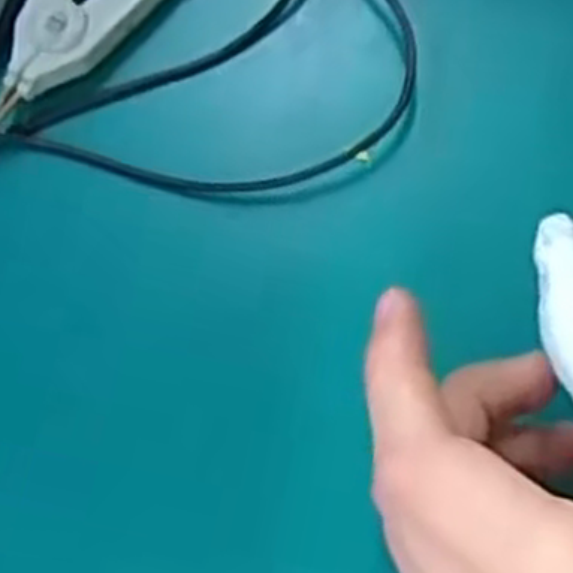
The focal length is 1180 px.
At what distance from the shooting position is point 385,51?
0.32 meters

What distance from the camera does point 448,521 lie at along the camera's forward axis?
22.5 centimetres

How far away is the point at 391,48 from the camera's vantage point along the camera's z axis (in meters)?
0.32

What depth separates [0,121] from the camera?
30.9 cm

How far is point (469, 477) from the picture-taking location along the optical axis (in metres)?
0.23

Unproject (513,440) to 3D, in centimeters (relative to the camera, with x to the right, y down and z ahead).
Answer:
(5.3, 3.6, 27.4)

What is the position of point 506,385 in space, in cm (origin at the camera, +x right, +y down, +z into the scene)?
(4.9, 2.2, 26.3)

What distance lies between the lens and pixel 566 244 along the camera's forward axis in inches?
9.26

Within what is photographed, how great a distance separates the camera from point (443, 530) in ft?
0.74

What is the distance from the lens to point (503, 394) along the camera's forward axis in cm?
26.2

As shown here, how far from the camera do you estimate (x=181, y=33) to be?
12.69 inches

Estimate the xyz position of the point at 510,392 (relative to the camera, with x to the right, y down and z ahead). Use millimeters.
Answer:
(50, 24, 262)
